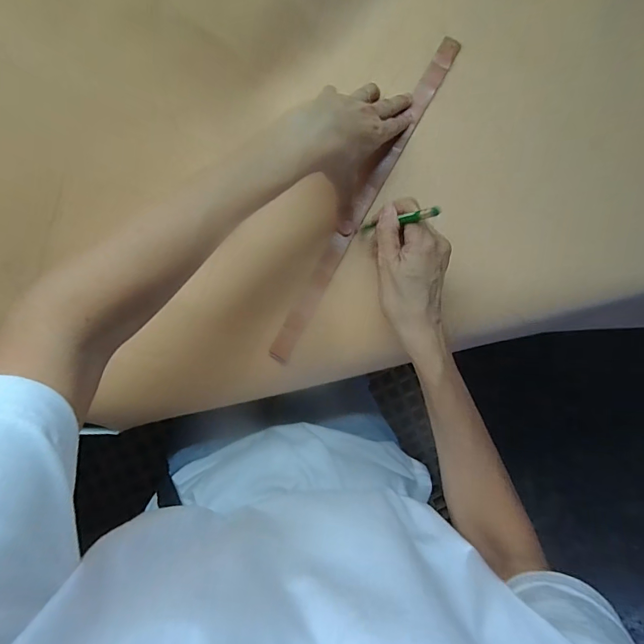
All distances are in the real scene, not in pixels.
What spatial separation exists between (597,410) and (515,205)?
1.172 metres

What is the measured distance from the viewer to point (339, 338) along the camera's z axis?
0.400 meters

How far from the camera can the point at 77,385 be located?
219 mm

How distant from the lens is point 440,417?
336 millimetres

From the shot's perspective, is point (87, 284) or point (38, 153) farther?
point (38, 153)

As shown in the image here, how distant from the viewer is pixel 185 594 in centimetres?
20.8

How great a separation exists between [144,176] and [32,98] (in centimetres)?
9.5

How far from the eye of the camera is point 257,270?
0.400 meters

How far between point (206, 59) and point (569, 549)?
1.648 metres

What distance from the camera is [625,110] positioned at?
17.09 inches

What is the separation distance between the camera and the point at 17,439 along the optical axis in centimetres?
17.9

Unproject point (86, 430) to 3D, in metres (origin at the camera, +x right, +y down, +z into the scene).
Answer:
(-0.239, 0.111, 0.407)

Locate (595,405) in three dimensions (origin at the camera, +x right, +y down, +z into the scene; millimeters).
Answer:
(913, 278, 1337)

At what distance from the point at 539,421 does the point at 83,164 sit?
56.25 inches

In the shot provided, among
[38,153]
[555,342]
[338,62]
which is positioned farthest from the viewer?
[555,342]

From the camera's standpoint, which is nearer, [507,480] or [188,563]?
[188,563]

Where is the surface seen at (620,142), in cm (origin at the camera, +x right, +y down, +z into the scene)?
(32.7, -19.7, 44.0)

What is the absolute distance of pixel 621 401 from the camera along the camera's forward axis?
132.2 centimetres

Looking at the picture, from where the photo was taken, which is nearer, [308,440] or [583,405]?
[308,440]

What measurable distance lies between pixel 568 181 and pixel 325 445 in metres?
0.415

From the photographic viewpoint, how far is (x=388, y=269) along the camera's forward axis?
33.6 cm

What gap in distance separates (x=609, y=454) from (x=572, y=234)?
1216 millimetres

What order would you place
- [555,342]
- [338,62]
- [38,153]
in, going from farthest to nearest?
[555,342]
[338,62]
[38,153]
